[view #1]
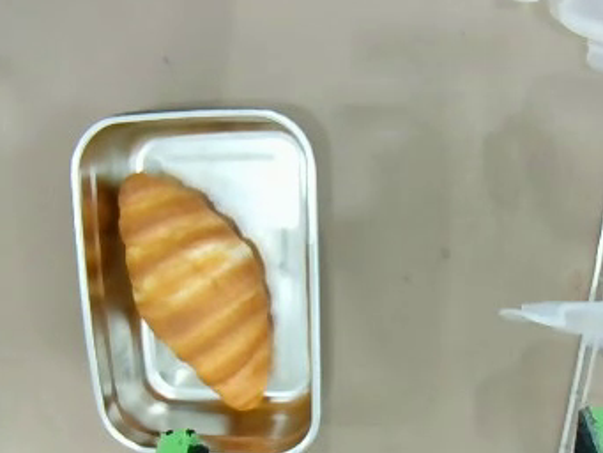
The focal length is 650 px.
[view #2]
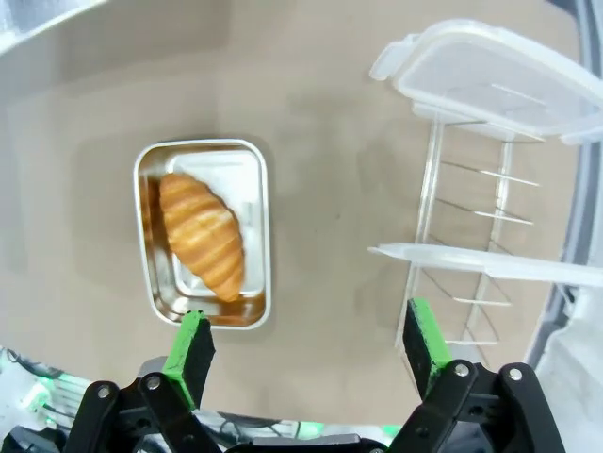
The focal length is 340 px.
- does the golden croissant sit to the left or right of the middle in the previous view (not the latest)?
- left
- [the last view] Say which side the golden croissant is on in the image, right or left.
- left
